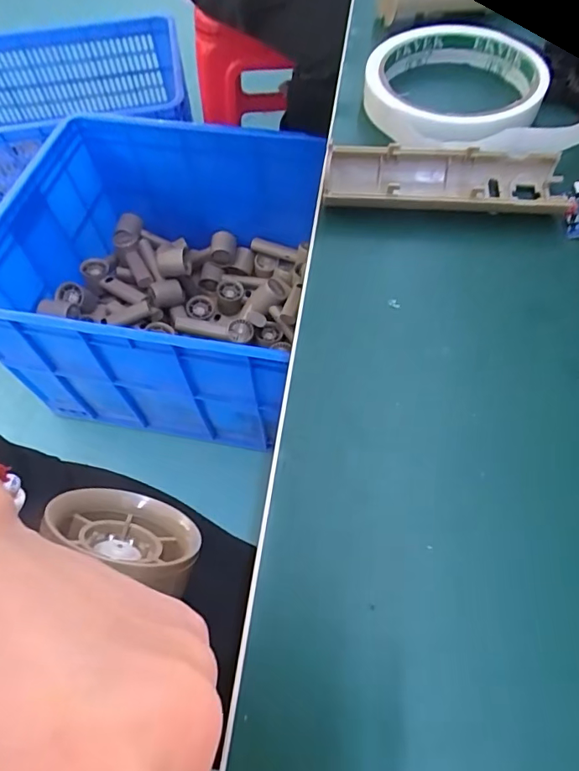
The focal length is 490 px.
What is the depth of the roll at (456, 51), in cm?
25.9
